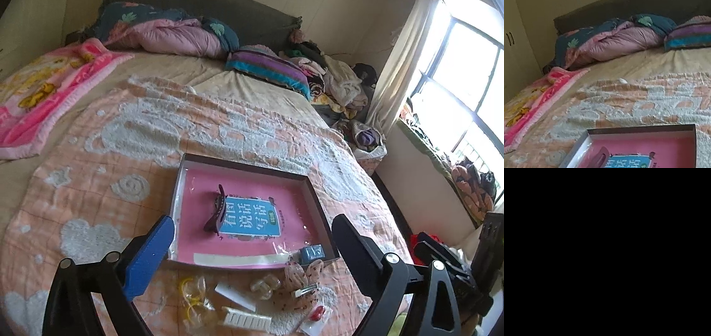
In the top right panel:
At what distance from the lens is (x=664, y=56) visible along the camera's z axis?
1093mm

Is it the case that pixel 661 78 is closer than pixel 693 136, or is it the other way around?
pixel 693 136

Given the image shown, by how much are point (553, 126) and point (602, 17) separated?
174.8cm

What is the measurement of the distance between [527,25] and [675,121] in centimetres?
299.8

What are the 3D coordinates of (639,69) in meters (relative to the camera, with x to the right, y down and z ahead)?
(0.176, -0.085, 1.015)

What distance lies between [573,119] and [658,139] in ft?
1.170

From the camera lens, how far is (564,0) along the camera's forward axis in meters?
2.410

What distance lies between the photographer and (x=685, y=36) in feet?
3.663

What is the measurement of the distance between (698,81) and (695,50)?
51.4cm

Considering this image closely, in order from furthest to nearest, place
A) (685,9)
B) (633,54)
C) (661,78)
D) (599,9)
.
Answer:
(599,9)
(685,9)
(633,54)
(661,78)

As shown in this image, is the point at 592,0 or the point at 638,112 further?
the point at 592,0

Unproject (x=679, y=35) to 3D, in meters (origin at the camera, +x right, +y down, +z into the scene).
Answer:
(0.461, -0.345, 1.148)

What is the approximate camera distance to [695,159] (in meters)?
0.283

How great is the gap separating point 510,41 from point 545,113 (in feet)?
7.272

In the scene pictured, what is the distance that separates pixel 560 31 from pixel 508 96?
1.160 meters

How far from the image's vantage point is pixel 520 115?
0.977 m

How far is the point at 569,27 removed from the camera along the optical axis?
7.710 feet

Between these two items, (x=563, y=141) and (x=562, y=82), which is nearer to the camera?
(x=563, y=141)

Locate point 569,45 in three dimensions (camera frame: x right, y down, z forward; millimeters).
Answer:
(-313, -321, 1464)

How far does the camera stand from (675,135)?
395 millimetres

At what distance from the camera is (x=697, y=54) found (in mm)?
981

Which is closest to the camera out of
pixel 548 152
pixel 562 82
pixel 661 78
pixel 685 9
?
pixel 548 152

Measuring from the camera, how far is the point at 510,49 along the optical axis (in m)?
2.530
